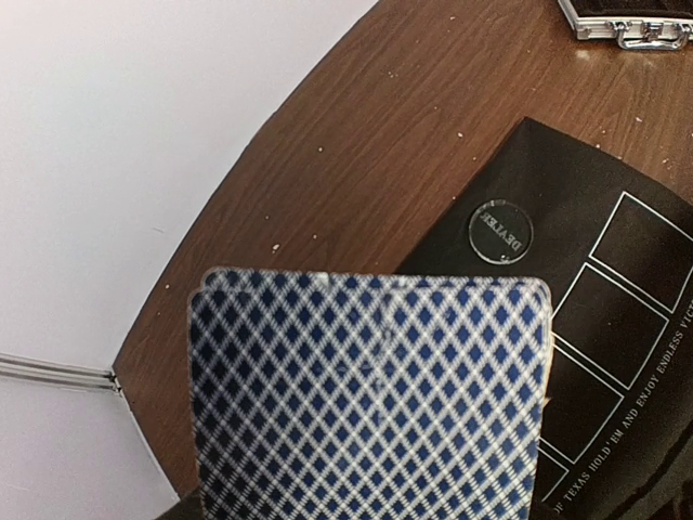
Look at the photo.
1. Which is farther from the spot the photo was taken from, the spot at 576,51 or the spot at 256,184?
The spot at 256,184.
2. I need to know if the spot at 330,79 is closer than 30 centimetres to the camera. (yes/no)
No.
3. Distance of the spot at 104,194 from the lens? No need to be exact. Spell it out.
Forty-one centimetres.
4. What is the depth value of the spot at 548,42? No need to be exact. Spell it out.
Thirty-six centimetres.
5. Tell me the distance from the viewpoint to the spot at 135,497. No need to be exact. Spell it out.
Thirty-nine centimetres.
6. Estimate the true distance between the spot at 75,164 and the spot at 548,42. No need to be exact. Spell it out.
Sixty-two centimetres.
